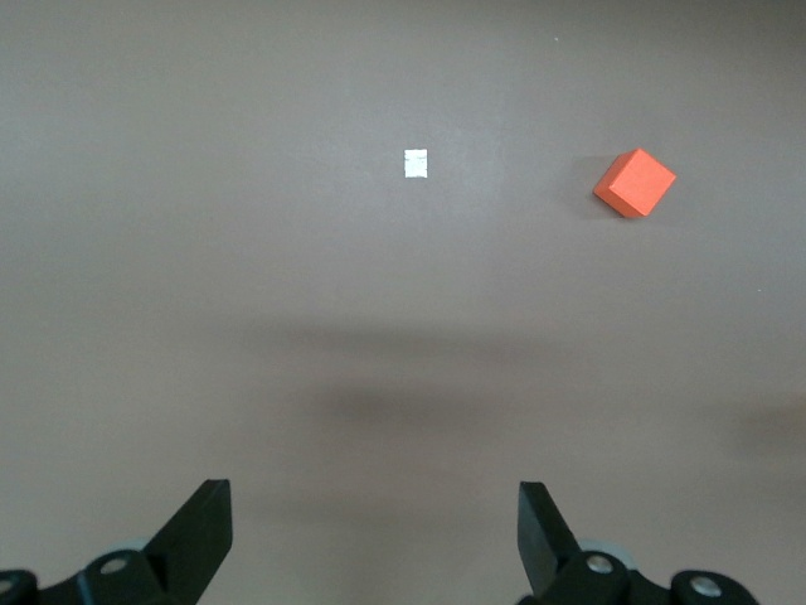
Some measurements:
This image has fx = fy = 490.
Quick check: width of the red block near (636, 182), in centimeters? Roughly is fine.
~6 centimeters.

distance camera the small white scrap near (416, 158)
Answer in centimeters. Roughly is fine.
~53 centimeters.

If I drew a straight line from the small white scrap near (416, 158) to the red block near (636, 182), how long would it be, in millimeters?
~227 millimeters.

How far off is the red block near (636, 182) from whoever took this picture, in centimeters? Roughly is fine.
~49 centimeters.

